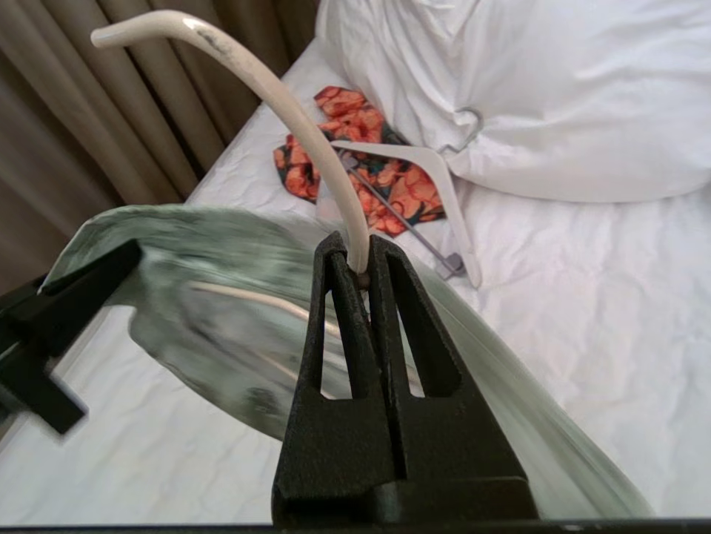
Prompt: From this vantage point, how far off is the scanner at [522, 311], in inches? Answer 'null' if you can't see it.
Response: null

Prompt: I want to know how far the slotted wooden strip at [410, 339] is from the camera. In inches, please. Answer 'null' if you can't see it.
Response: null

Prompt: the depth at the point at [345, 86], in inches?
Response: Approx. 44.1 in.

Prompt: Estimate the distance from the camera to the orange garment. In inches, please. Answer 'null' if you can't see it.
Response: Approx. 40.4 in.

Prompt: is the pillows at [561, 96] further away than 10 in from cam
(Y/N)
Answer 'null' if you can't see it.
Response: Y.

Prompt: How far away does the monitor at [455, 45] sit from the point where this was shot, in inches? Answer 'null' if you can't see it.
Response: null

